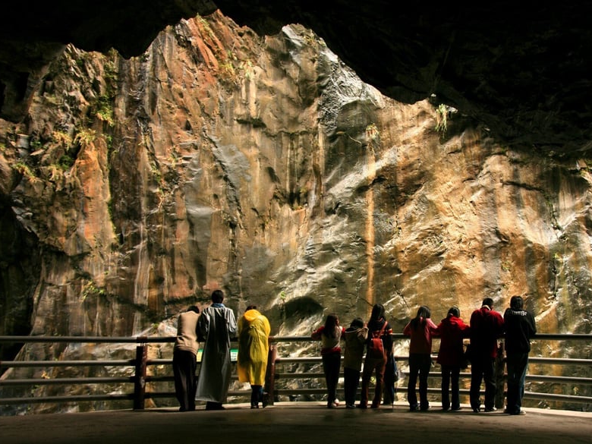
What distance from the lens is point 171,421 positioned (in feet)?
26.1

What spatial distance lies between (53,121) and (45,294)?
204 inches

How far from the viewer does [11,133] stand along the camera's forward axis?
1744 cm

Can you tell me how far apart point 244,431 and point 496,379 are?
15.1 ft

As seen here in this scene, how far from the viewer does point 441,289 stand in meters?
15.4

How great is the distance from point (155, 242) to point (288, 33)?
7.77 m

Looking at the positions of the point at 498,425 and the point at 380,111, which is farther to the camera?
the point at 380,111

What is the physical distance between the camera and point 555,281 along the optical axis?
15.2m

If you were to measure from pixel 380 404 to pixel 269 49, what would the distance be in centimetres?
1237

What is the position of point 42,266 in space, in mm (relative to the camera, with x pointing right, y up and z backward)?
(-7239, -1280, -16807)

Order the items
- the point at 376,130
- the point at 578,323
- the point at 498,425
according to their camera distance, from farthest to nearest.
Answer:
the point at 376,130, the point at 578,323, the point at 498,425

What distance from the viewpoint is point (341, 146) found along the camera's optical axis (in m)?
17.6

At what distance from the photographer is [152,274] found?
16563 millimetres

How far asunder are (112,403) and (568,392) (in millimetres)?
11436

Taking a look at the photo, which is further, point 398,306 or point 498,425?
point 398,306

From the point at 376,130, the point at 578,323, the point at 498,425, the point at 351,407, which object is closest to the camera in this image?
the point at 498,425

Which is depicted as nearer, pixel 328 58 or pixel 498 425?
pixel 498 425

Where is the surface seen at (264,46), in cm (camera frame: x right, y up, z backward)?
(-101, 560, -1871)

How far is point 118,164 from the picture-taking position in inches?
680

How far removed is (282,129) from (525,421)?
1212cm

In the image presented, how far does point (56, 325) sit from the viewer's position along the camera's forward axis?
52.8 feet

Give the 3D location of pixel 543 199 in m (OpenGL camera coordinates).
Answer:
(6.76, 0.60, -15.98)

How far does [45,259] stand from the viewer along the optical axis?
16775mm
